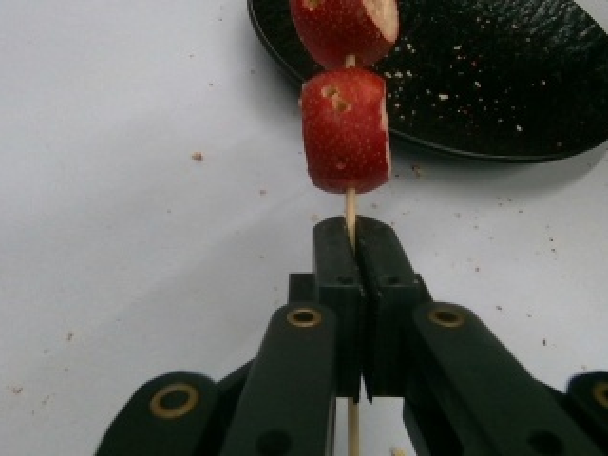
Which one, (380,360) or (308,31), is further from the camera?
(308,31)

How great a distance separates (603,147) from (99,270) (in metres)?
0.249

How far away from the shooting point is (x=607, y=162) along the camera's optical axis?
211mm

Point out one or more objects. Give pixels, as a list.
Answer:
- thin wooden skewer [350, 204]

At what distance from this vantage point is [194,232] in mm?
154

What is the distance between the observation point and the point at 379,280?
7.8 cm

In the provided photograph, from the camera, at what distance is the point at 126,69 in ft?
0.649

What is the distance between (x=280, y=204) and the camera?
16.7 centimetres

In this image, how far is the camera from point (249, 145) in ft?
0.597

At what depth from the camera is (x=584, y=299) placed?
0.162 m

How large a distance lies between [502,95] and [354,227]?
16.2cm

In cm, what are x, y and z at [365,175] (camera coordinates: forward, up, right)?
(9.3, 1.2, 1.4)

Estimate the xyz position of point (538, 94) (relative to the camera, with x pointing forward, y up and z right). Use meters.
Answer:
(0.215, 0.071, 0.124)

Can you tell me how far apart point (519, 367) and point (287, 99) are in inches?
6.71

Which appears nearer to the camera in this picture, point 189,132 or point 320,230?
point 320,230

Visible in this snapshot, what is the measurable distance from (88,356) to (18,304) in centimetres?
3.0

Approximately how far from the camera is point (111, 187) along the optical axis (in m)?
0.160

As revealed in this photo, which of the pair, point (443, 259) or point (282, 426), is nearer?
point (282, 426)
